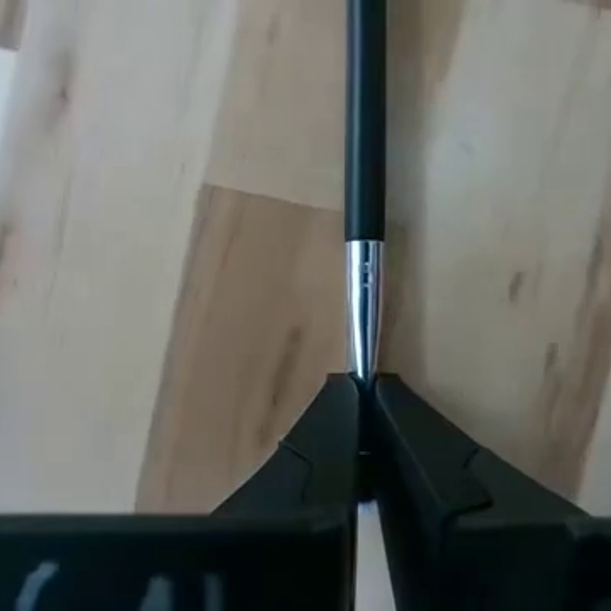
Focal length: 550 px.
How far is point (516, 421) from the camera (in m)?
0.098
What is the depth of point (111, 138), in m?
0.099
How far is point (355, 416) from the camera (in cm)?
8.4
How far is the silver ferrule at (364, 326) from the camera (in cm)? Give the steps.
Actual size ≈ 2.5 cm
Edges: (364, 241), (364, 382)
Size in pixels = 382 - 241 = 141 px
Distance = focal length × actual size / size in pixels = 550 × 2.5 / 141 = 9.8 cm
